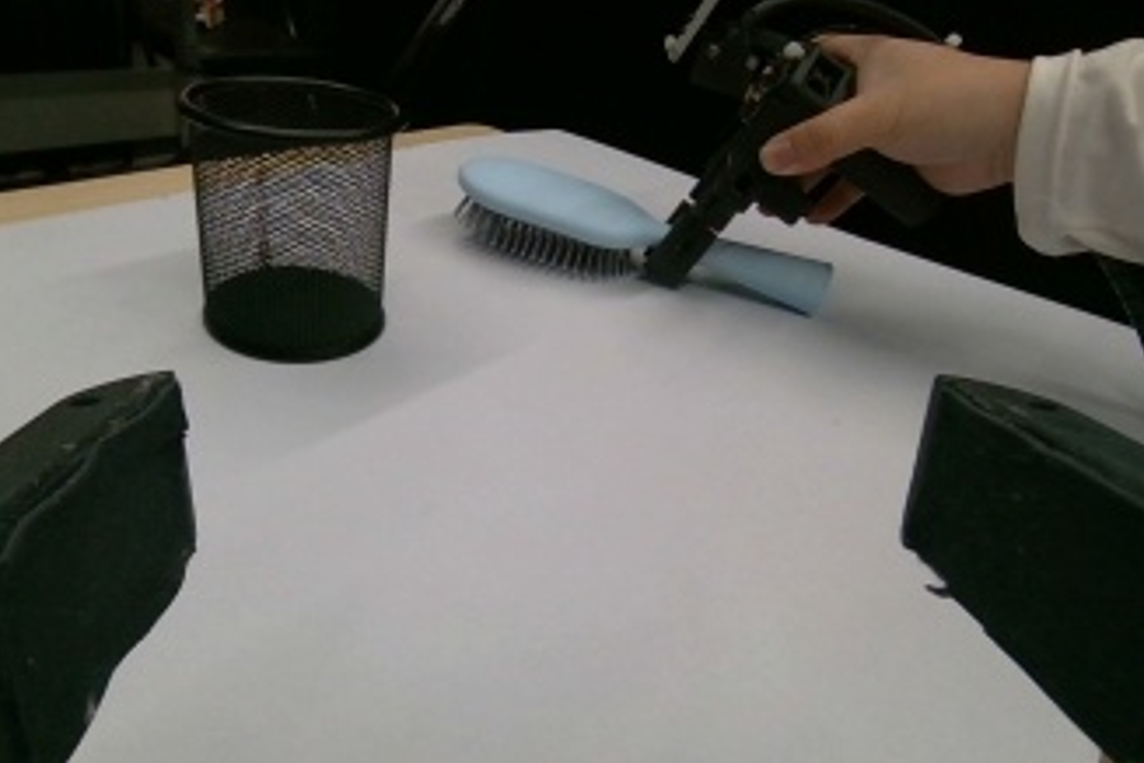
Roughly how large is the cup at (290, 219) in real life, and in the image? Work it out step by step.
Real size ≈ 12.5 cm
Edges: (290, 78), (290, 358)
Size in pixels = 358 − 78 = 280 px
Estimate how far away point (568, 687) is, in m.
0.213
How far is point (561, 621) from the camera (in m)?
0.234
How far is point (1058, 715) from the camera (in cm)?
22.9
